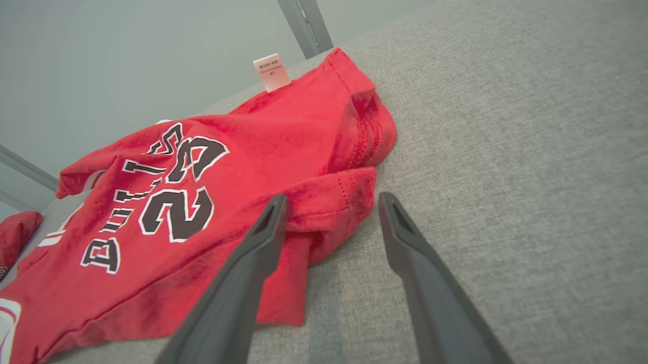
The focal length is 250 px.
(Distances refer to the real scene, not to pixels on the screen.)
The distance separating the spot at (x=400, y=20) and the spot at (x=527, y=55) is roughly sixteen centimetres.
The real-world distance between the spot at (x=216, y=172) and the spot at (x=476, y=195) is approximately sixteen centimetres.
The scene depth at the spot at (x=216, y=172) is eighteen centimetres.
The spot at (x=400, y=20) lies at roughly twenty-seven centimetres from the camera.
In this photo, of the spot at (x=426, y=323) and the spot at (x=424, y=118), the one closer to the camera is the spot at (x=426, y=323).
